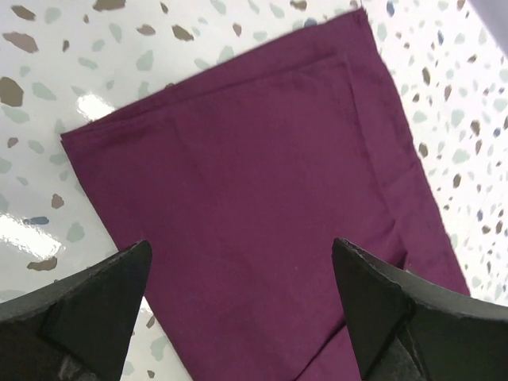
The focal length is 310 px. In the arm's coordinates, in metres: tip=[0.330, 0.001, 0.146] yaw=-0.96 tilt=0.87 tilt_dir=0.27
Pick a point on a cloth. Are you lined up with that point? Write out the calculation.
Cloth: pixel (279, 152)
Going straight down, the gripper lands at: (189, 214)
Error right in the picture ~ 0.089 m
Error up in the picture ~ 0.059 m
Picture right, in the arm's axes = (cos(yaw), sin(yaw)) = (cos(-0.96), sin(-0.96)) = (0.574, -0.819)
Picture up, in the arm's axes = (-sin(yaw), cos(yaw)) = (0.819, 0.574)
Move = error right * picture right + error up * picture up = 0.089 * (0.574, -0.819) + 0.059 * (0.819, 0.574) = (0.099, -0.039) m
Target = tip + move = (0.330, 0.001) + (0.099, -0.039) = (0.429, -0.038) m
Length of the move = sqrt(0.099**2 + (-0.039)**2) = 0.106 m
Lined up (within 0.02 m)? 0.106 >= 0.02, so no
